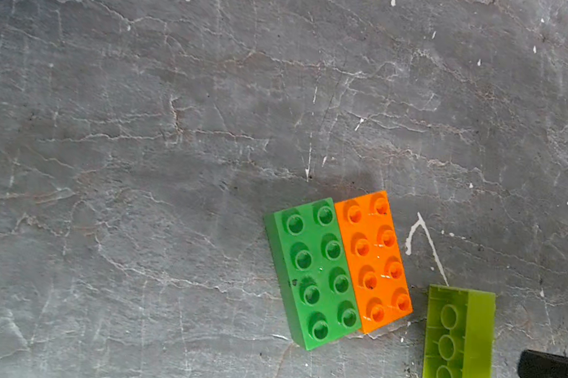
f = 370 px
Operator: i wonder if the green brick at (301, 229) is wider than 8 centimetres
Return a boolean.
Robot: False
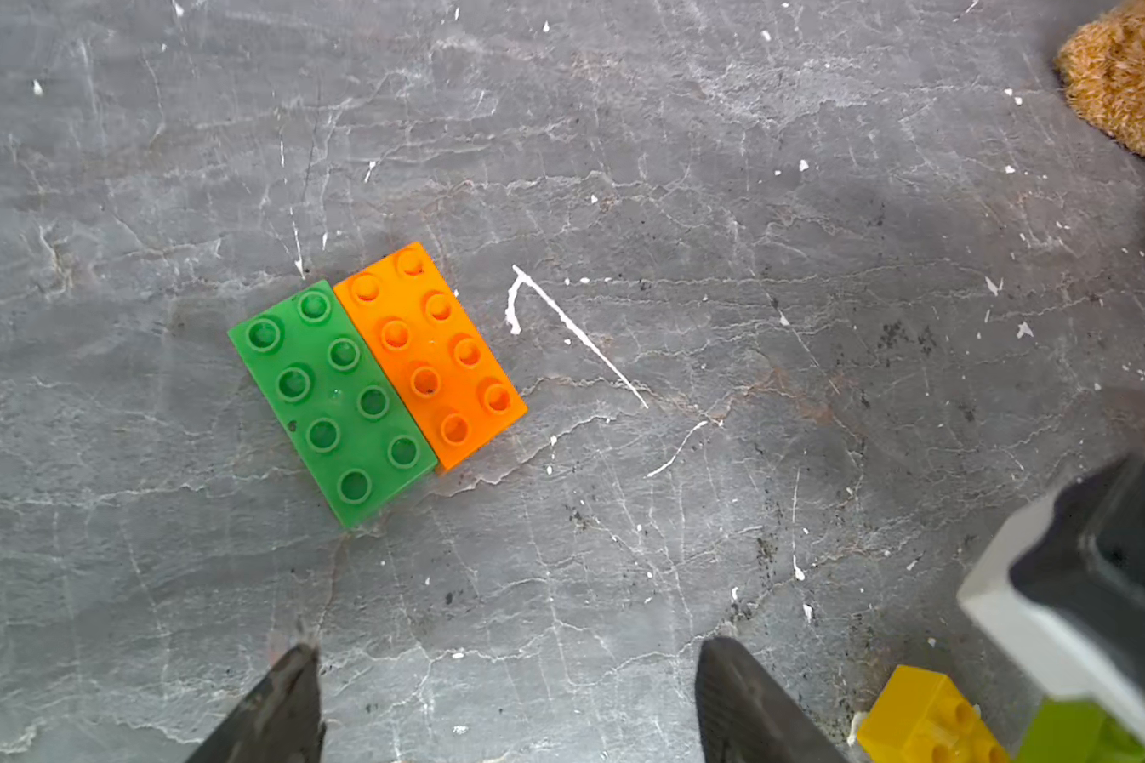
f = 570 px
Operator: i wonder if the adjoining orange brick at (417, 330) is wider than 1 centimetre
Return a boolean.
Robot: True
